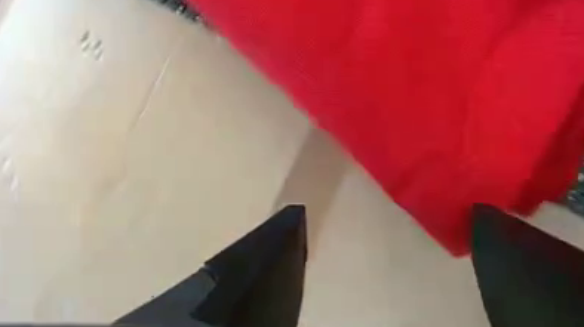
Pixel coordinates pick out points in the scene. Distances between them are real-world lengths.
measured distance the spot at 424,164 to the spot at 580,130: 43 mm
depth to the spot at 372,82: 121 mm
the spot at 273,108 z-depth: 134 mm
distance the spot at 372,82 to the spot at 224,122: 42 mm
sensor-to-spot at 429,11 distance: 124 mm
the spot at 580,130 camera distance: 118 mm
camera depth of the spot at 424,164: 120 mm
